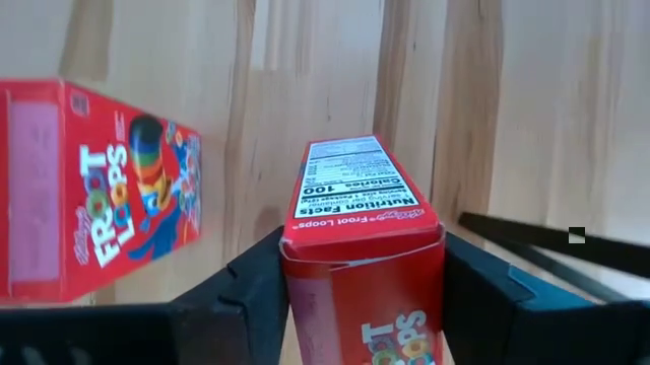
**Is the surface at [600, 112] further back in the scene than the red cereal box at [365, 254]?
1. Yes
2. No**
1

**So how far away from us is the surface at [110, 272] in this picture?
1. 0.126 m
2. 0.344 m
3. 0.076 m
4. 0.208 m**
1

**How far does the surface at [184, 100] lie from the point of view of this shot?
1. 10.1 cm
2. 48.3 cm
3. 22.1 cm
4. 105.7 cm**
3

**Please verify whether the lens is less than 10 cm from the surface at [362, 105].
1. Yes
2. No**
2

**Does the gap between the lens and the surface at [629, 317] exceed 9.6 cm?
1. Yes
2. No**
2

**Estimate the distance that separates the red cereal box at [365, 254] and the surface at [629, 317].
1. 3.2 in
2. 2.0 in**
2

